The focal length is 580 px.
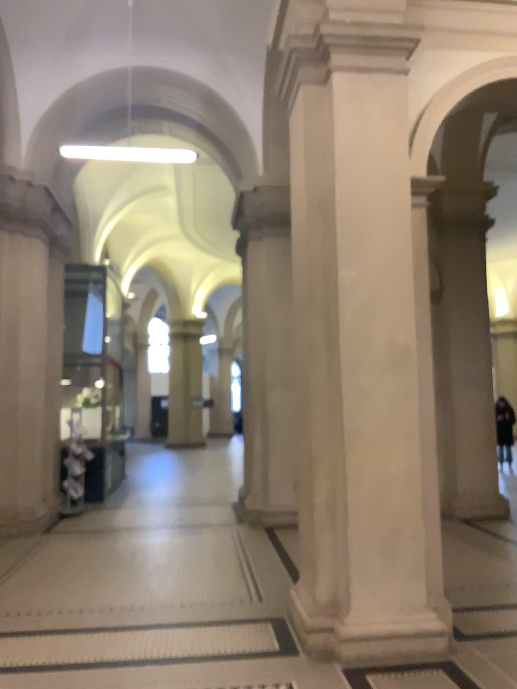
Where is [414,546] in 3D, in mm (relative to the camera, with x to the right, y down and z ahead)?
(1066, 1419, 3916)

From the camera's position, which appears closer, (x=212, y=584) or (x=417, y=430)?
(x=417, y=430)

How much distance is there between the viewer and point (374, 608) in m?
3.70

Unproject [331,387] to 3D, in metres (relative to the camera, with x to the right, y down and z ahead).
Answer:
(0.50, 0.34, 3.94)

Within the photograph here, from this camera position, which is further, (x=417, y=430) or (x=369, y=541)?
(x=417, y=430)

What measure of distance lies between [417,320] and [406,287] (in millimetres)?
246

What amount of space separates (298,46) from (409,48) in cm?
81

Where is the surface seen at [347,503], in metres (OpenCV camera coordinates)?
(0.59, 1.10, 3.81)

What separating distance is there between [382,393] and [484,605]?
197 centimetres

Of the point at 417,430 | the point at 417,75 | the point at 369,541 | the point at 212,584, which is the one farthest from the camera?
the point at 212,584

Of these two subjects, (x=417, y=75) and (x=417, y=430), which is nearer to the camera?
(x=417, y=430)

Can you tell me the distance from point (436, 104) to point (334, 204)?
46.8 inches

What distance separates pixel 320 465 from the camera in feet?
13.3

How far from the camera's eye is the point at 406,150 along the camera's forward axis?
13.7 feet

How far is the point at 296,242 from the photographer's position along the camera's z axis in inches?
177

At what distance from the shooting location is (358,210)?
13.1 feet

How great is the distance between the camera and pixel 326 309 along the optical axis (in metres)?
4.04

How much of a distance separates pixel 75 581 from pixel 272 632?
1.94 metres

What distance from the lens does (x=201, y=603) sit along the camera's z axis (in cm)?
448

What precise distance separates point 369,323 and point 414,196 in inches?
39.3

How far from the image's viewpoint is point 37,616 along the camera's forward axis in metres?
4.25

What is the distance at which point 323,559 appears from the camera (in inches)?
155

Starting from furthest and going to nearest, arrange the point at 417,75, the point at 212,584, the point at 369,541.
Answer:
the point at 212,584 > the point at 417,75 > the point at 369,541
